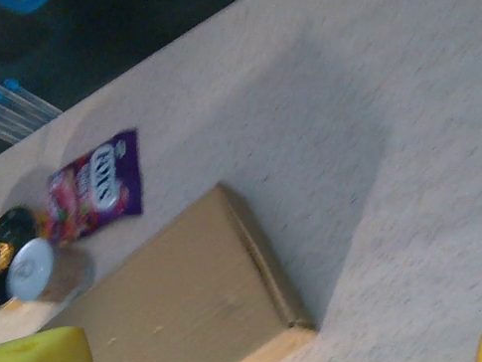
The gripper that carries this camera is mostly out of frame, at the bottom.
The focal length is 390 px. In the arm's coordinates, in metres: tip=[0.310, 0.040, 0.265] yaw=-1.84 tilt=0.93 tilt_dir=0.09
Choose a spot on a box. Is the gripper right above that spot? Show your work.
Box: at (201, 310)
Spot straight below the gripper: (420, 357)
Error right in the image ~ -0.174 m
Error up in the image ~ 0.041 m
Image right, in the arm's axes = (cos(yaw), sin(yaw)) = (cos(-1.84), sin(-1.84)) = (-0.266, -0.964)
Image up, in the arm's axes = (-sin(yaw), cos(yaw)) = (0.964, -0.266)
Move = error right * image right + error up * image up = -0.174 * (-0.266, -0.964) + 0.041 * (0.964, -0.266) = (0.086, 0.157) m
Target = tip + move = (0.310, 0.040) + (0.086, 0.157) = (0.396, 0.197) m
Length of the move = sqrt(0.086**2 + 0.157**2) = 0.179 m
Lined up (within 0.02 m)? 0.179 >= 0.02, so no
